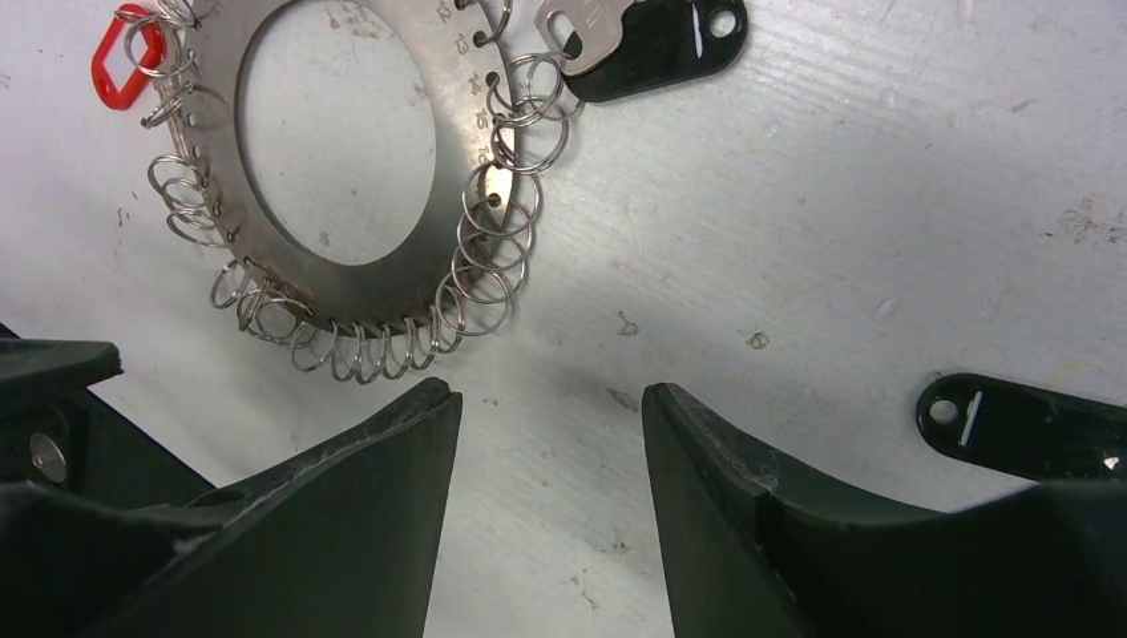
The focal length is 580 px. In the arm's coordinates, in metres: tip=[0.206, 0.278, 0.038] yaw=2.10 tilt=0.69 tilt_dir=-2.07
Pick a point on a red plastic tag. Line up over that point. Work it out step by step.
Red plastic tag: pixel (118, 99)
Where the gripper would land: (592, 347)
Error right in the image ≈ -0.204 m
Error up in the image ≈ 0.079 m
Image right, in the arm's axes = (cos(yaw), sin(yaw)) = (cos(2.10), sin(2.10)) = (-0.505, 0.863)
Image up, in the arm's axes = (-sin(yaw), cos(yaw)) = (-0.863, -0.505)
Move = error right × image right + error up × image up = -0.204 × (-0.505, 0.863) + 0.079 × (-0.863, -0.505) = (0.035, -0.216) m
Target = tip + move = (0.206, 0.278) + (0.035, -0.216) = (0.241, 0.062) m
Distance to move = √(0.035² + (-0.216)²) = 0.219 m
Already lined up (within 0.02 m)? 0.219 ≥ 0.02, so no
